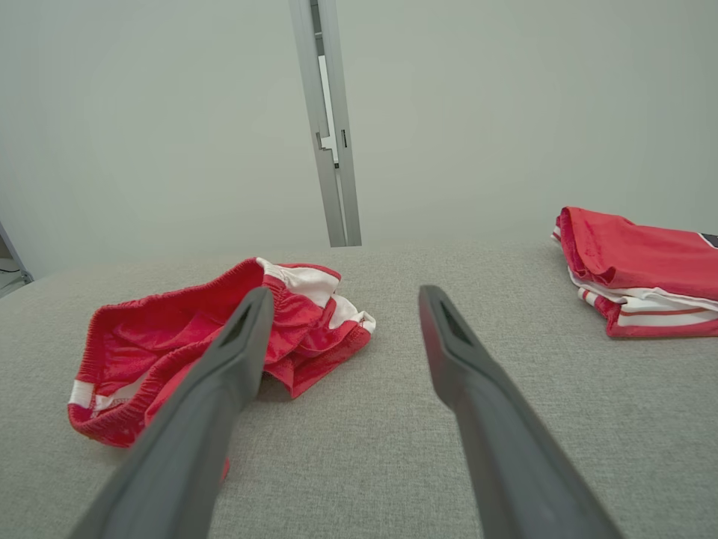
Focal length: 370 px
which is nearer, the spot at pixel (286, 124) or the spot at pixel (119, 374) The spot at pixel (119, 374).
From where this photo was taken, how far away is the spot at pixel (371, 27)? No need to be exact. Depth: 668 millimetres.
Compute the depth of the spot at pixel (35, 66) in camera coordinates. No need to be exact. I'd estimate 768 millimetres.
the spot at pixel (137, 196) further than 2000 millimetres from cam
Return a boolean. false
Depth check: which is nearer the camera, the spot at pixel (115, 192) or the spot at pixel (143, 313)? The spot at pixel (143, 313), I think.
